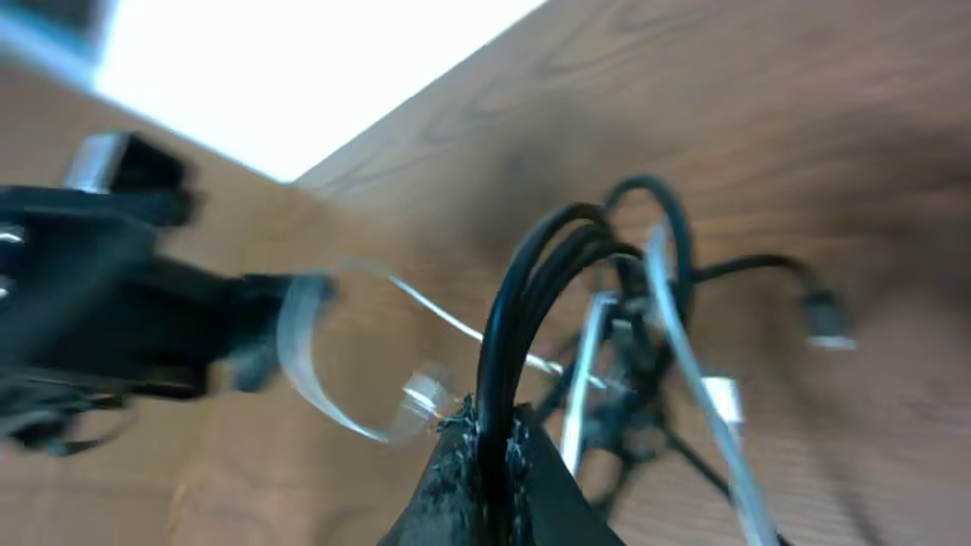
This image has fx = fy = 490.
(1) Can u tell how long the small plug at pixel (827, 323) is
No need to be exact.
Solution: Around 3 cm.
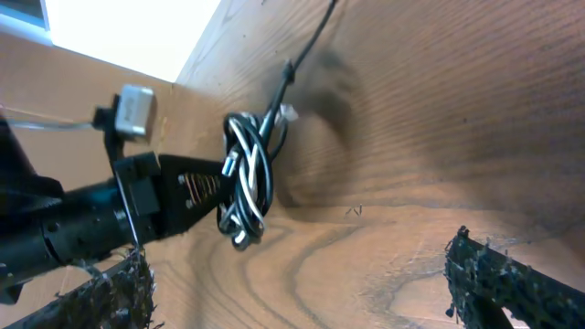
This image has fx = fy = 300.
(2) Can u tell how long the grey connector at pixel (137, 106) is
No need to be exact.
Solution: Around 4 cm.
